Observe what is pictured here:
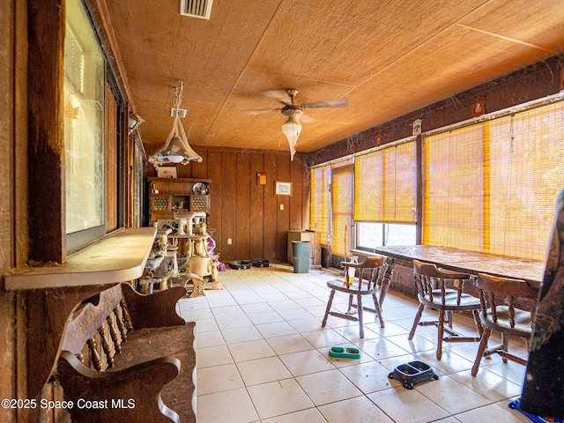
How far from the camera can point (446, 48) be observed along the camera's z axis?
2598 mm

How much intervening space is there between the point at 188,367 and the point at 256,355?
1.13m

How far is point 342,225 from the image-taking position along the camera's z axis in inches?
237

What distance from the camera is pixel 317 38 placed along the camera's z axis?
246cm

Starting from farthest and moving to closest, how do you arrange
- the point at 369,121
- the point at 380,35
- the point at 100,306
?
the point at 369,121, the point at 380,35, the point at 100,306

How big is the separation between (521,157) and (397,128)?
1.81 meters

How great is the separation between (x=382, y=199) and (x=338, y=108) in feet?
5.35

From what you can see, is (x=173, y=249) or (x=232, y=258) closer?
(x=173, y=249)

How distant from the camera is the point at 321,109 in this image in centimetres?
417

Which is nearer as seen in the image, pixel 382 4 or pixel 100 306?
pixel 100 306

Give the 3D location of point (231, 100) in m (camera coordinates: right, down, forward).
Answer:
(-0.63, -1.39, 3.85)

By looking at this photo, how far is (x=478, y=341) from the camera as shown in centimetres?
241

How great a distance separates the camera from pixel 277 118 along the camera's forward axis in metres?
4.59

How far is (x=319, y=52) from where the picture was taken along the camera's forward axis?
2668mm

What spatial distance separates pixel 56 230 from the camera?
2.84 ft

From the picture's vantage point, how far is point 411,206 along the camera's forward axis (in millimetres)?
4316

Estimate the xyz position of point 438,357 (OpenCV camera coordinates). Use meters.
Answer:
(1.27, 1.18, 2.51)

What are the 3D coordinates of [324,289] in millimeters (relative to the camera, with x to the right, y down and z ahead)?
(654, 1194, 4738)

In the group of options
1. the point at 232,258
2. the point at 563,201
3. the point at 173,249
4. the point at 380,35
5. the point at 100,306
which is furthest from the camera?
the point at 232,258

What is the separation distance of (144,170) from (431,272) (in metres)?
5.91

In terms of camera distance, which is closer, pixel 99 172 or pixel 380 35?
pixel 99 172

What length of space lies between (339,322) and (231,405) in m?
1.69

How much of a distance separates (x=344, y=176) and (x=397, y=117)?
1.68m
